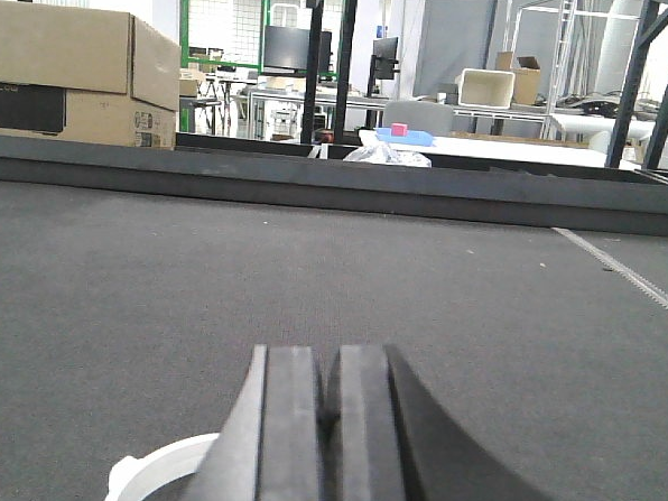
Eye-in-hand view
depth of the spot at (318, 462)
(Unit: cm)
Looking through the camera, the spot at (318, 462) is about 8.2 centimetres away.
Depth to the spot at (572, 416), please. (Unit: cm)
Looking through the camera, the spot at (572, 416) is about 44.5 centimetres away.
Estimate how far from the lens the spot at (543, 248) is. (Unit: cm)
From where the picture was taken, the spot at (543, 248) is about 87.9 centimetres away.
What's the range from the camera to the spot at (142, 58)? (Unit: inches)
The estimated depth of the spot at (142, 58) from the camera is 39.4 inches.
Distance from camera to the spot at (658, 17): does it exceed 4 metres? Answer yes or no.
No.
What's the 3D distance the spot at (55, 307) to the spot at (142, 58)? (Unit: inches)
The spot at (55, 307) and the spot at (142, 58) are 24.3 inches apart.
